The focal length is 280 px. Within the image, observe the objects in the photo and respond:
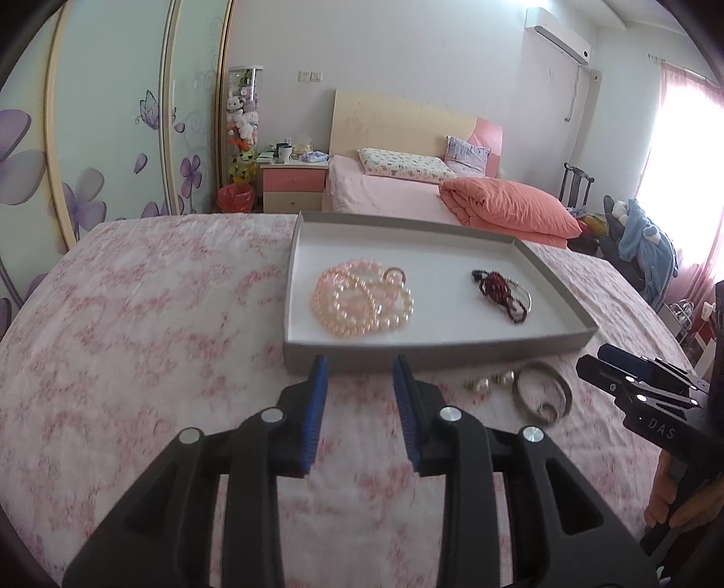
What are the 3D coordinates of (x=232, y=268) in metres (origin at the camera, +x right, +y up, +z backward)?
(-0.138, 0.029, -0.278)

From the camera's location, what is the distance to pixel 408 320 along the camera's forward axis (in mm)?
251

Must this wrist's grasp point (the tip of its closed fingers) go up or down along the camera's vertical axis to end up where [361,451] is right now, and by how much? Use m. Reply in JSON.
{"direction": "down", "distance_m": 0.062}

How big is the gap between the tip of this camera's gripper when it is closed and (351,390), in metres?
0.067

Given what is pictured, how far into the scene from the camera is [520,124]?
1.976 metres

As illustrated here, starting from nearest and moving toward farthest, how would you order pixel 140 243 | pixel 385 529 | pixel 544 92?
pixel 385 529, pixel 140 243, pixel 544 92

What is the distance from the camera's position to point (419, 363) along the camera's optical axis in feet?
0.651

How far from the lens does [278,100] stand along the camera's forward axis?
1.665m

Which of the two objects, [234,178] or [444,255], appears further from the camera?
[234,178]

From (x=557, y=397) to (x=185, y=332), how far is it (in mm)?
336

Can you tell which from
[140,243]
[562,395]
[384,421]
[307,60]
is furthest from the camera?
[307,60]

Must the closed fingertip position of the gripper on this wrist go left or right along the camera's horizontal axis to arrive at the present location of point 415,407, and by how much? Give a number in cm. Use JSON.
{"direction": "right", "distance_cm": 1.8}

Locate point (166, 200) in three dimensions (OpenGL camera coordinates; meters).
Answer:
(-1.044, 0.509, -1.164)

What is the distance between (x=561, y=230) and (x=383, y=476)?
153.6 centimetres

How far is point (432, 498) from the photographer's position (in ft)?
0.431

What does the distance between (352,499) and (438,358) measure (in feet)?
0.383

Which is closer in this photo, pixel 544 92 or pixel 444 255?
pixel 444 255

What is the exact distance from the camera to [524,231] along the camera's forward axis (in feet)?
3.857

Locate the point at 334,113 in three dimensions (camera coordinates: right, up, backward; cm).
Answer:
(-20.0, 135.8, -175.6)

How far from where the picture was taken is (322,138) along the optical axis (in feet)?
6.321

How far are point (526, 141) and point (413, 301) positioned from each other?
2.878 metres

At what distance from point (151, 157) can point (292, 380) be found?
139.7 cm

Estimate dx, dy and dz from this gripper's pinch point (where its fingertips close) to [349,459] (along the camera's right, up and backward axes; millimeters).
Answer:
(-7, -65, -18)

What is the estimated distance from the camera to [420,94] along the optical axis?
1.776m

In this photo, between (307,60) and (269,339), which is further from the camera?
(307,60)

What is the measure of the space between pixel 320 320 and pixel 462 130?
239.0cm

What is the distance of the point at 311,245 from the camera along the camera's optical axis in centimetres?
32.8
